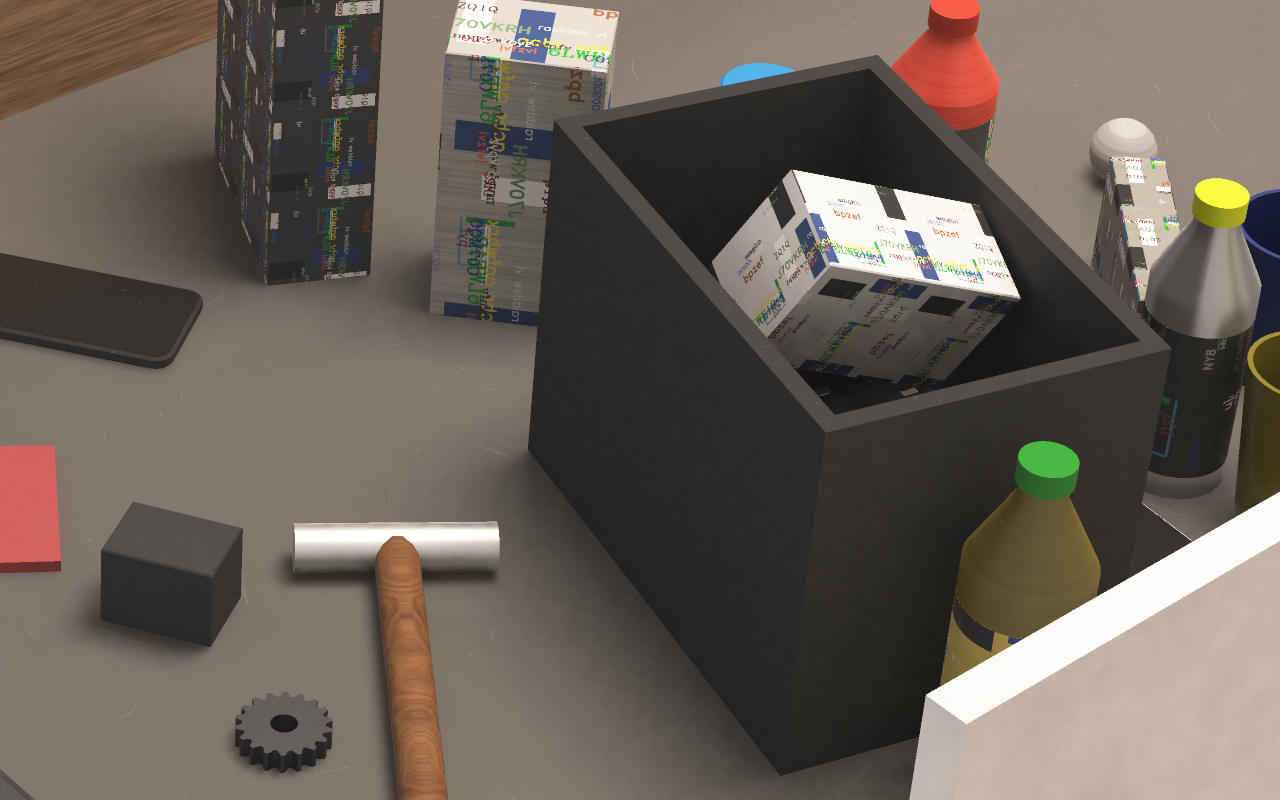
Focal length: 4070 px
(1) If I'm looking through this camera, how far away is point (647,90)?
Solution: Around 2.63 meters.
(2) If I'm looking through this camera, how far away is the box near (508,146)?
Solution: Around 2.33 meters.
(3) If I'm looking through this camera, how far away is the gear near (278,719)?
Solution: Around 2.08 meters.
